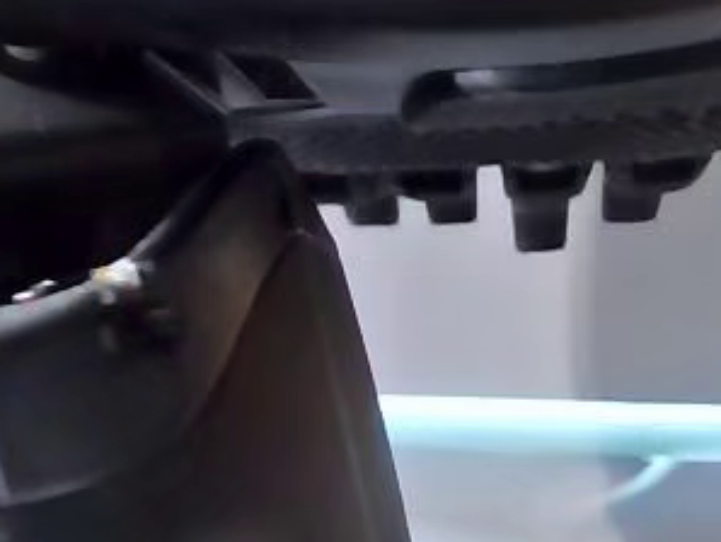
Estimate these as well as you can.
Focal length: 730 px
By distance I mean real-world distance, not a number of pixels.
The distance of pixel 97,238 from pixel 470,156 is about 4 cm.
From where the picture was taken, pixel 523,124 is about 7 cm away.
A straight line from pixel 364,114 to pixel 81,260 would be 3 cm long.
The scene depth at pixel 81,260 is 6 cm.
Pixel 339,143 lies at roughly 8 cm from the camera.
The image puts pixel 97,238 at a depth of 6 cm.
